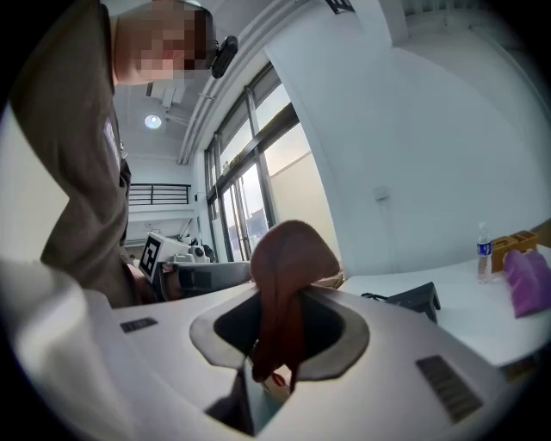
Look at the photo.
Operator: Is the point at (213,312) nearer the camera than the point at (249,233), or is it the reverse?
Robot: the point at (213,312)
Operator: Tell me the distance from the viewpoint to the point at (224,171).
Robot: roughly 2594 mm
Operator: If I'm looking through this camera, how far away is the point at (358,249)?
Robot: roughly 805 mm
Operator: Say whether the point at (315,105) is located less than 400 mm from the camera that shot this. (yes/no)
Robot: no
